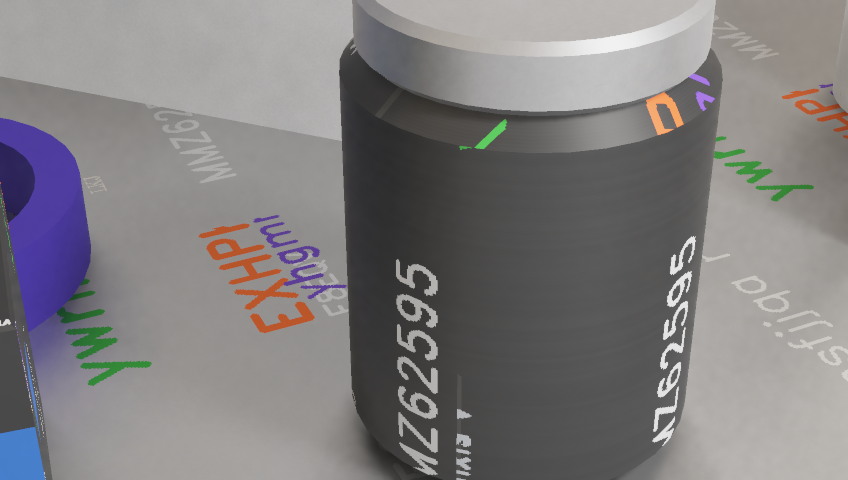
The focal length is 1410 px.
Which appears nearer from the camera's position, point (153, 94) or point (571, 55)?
point (571, 55)

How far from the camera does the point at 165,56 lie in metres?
0.47

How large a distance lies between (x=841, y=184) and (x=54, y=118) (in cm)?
25.6

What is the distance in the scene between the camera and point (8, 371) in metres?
0.25

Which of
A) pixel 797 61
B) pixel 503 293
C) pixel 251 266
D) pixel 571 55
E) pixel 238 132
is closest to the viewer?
pixel 571 55

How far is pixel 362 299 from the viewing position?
305 mm

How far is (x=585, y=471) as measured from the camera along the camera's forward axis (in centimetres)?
30.5

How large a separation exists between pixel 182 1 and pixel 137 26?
2.2 cm

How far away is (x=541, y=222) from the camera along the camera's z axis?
0.27 meters

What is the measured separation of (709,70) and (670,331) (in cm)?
5.6

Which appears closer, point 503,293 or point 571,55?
point 571,55

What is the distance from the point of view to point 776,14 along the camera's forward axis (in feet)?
1.78

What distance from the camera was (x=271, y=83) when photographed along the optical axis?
17.96 inches

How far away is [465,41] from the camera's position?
257mm

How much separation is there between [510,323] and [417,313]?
2.0 cm

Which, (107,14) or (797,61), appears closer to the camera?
(107,14)

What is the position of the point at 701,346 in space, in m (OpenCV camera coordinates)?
(0.071, 0.027, 0.361)

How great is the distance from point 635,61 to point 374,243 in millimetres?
68

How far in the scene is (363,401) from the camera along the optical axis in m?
0.32

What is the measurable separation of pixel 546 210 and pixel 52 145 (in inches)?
7.46

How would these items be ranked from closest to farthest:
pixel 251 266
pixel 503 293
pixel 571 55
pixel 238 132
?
pixel 571 55 < pixel 503 293 < pixel 251 266 < pixel 238 132

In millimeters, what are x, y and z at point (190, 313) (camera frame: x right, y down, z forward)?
(-62, 20, 374)

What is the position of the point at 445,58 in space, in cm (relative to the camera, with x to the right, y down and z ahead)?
(0.4, -3.3, 26.0)
